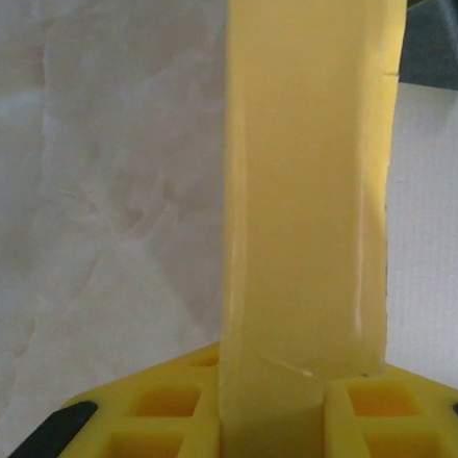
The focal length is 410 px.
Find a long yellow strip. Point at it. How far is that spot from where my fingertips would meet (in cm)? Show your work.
Where the fingertips would meet: pixel (274, 361), depth ≈ 9.4 cm
Long yellow strip: pixel (315, 28), depth ≈ 6.2 cm
Ahead = object depth - fingertip depth = 6.2 - 9.4 = -3.2 cm
Right of the fingertips ≈ 0.6 cm
Down from the fingertips ≈ -6.2 cm
Total distance = √(ahead² + right² + down²) = √((-3.2)² + 0.6² + (-6.2)²) = 7.0 cm
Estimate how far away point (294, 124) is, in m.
0.06
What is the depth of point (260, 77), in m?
0.06
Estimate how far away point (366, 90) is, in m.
0.06
